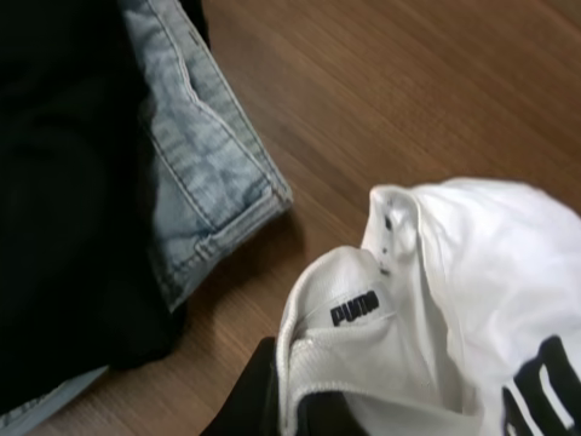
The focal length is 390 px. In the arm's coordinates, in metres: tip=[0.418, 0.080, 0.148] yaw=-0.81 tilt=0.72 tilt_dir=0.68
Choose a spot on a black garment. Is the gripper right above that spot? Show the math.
Black garment: at (33, 304)
Going straight down, the gripper lands at: (270, 336)
Offset right in the picture ≈ -0.096 m
Offset up in the picture ≈ 0.014 m
Picture right, in the arm's axes = (cos(yaw), sin(yaw)) = (cos(-0.81), sin(-0.81)) = (0.689, -0.724)
Picture up, in the arm's axes = (-sin(yaw), cos(yaw)) = (0.724, 0.689)
Move = offset right · picture right + offset up · picture up = -0.096 · (0.689, -0.724) + 0.014 · (0.724, 0.689) = (-0.056, 0.079) m
New position = tip + move = (0.418, 0.080) + (-0.056, 0.079) = (0.362, 0.159) m
Distance to move = √((-0.056)² + 0.079²) = 0.097 m
Lined up (within 0.02 m)? 0.097 ≥ 0.02, so no
